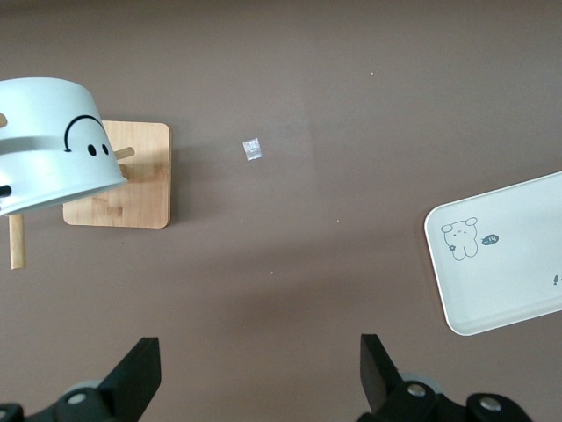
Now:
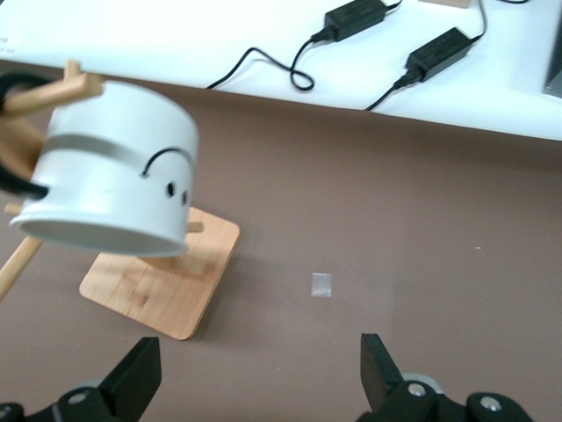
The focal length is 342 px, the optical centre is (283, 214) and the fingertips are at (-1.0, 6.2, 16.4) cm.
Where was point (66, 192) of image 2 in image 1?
[22, 184]
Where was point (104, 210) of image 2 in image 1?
[57, 187]
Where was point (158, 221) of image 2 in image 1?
[97, 175]
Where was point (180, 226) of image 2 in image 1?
[115, 168]
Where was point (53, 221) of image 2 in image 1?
[27, 206]
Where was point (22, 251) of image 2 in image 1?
[14, 224]
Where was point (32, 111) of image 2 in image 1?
out of view
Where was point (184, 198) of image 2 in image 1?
[105, 148]
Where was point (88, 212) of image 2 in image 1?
[47, 192]
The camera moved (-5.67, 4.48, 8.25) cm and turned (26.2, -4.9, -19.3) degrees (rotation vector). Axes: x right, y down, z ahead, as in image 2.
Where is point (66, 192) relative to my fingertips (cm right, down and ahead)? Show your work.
Same point in image 1: (22, 184)
Lens distortion: small
Corrected for the turn = (22, 184) rotated by (-26.2, 4.9, 19.3) degrees = (61, 261)
Disparity in y = 261 - 192 = 69 px
Pixels from centre = 261 - 214 = 47 px
Depth = (focal length · move down - pixels from centre · move ahead) / disparity = (342 · 4.48 - 47 · 8.25) / 69 = (1532.16 - 387.75) / 69 = 1144.41 / 69 = 16.6 cm
Right of the camera = (x - centre x) · depth / focal length = (66 - 283) · 16.6 / 342 = -10.5 cm
Down from the camera = (y - centre y) · depth / focal length = (192 - 214) · 16.6 / 342 = -1.1 cm
Offset = (right, down, depth) - fingertips = (-10.5, -1.1, 16.6) - (-1.0, 6.2, 16.4) = (-9.5, -7.3, 0.2) cm
Between the fingers? no
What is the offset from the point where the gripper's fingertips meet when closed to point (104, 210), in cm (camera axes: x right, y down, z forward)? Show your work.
Same point in image 1: (57, 187)
Lens distortion: small
Corrected for the turn = (57, 187) rotated by (-26.2, 4.9, 19.3) degrees = (87, 274)
Disparity in y = 274 - 210 = 64 px
Pixels from centre = 274 - 214 = 60 px
Depth = (focal length · move down - pixels from centre · move ahead) / disparity = (342 · 4.48 - 60 · 8.25) / 64 = (1532.16 - 495) / 64 = 1037.16 / 64 = 16.2 cm
Right of the camera = (x - centre x) · depth / focal length = (104 - 283) · 16.2 / 342 = -8.5 cm
Down from the camera = (y - centre y) · depth / focal length = (210 - 214) · 16.2 / 342 = -0.2 cm
Offset = (right, down, depth) - fingertips = (-8.5, -0.2, 16.2) - (-1.0, 6.2, 16.4) = (-7.5, -6.4, -0.2) cm
Between the fingers? no
